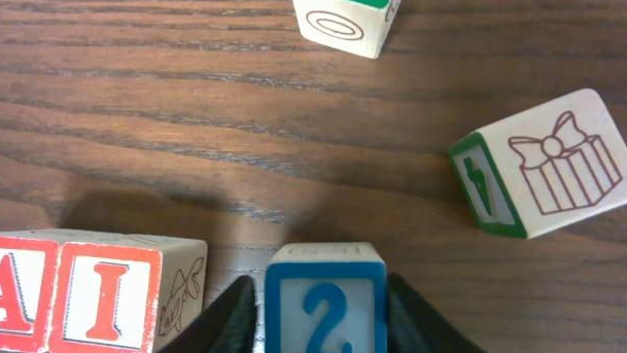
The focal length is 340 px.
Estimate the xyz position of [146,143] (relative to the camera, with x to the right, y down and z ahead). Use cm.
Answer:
(-6.2, -1.2, 12.4)

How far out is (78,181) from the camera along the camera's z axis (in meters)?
0.125

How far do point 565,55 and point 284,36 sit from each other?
0.098 m

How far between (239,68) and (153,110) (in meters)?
0.036

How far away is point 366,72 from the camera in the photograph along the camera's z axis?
0.390ft

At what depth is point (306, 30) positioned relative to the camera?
0.116 metres

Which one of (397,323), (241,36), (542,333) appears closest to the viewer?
(397,323)

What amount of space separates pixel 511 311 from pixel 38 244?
142 mm

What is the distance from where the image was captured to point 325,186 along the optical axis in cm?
11.6

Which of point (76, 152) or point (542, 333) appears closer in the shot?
point (542, 333)

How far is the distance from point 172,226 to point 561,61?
0.147m

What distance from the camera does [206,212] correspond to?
11.9 cm

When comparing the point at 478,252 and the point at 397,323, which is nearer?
the point at 397,323

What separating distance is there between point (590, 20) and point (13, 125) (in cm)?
21.6

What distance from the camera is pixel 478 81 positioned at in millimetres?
115

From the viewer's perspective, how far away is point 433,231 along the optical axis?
0.110 m

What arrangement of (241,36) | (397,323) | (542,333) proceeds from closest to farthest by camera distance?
(397,323), (542,333), (241,36)

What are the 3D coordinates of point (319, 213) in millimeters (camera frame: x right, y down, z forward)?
(2, 13, 115)

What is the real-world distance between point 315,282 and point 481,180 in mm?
54

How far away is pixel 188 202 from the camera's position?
4.71 inches

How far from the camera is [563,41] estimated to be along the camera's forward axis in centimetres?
11.4

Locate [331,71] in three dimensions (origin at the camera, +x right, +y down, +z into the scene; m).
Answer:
(0.006, -0.038, 0.120)

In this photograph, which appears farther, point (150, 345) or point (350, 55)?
point (350, 55)
